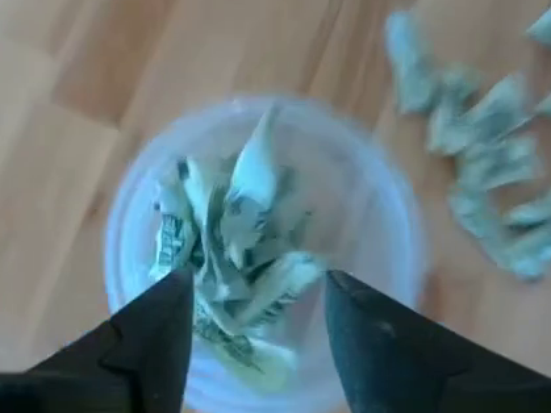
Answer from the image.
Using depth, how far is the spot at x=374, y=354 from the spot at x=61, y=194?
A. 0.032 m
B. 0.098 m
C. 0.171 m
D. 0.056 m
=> C
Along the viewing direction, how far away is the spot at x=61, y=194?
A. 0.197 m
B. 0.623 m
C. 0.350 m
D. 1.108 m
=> A
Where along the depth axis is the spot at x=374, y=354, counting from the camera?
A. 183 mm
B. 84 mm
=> B
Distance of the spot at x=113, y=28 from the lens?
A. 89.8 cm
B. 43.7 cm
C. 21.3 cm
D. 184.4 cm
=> C
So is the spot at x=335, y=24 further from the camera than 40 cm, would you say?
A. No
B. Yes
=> A
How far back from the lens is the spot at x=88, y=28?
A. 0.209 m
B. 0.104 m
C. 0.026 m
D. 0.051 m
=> A
